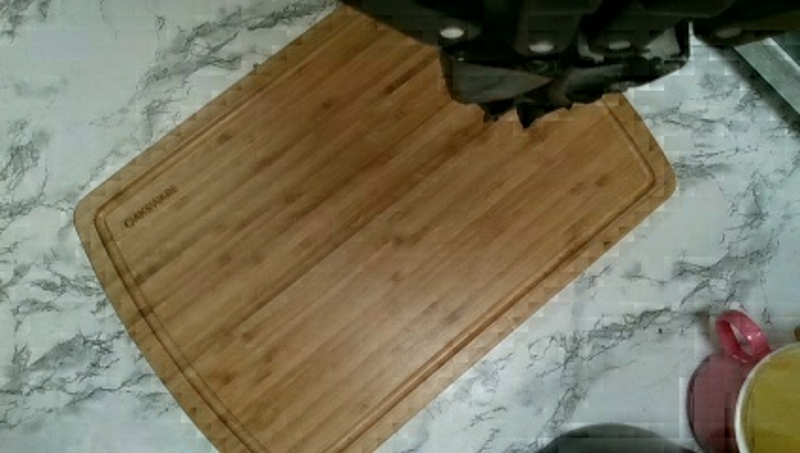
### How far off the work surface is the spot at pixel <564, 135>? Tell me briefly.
Measured up from the work surface, the spot at pixel <564, 135> is at 1.6 cm.

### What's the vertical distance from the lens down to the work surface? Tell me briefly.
The lens's height over the work surface is 46.6 cm.

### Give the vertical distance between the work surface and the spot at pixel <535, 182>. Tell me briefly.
Relative to the work surface, the height of the spot at pixel <535, 182> is 1.5 cm.

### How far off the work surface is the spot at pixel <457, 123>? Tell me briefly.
Relative to the work surface, the height of the spot at pixel <457, 123> is 1.5 cm.

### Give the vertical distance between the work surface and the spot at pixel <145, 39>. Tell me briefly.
The spot at pixel <145, 39> is 0.0 cm above the work surface.

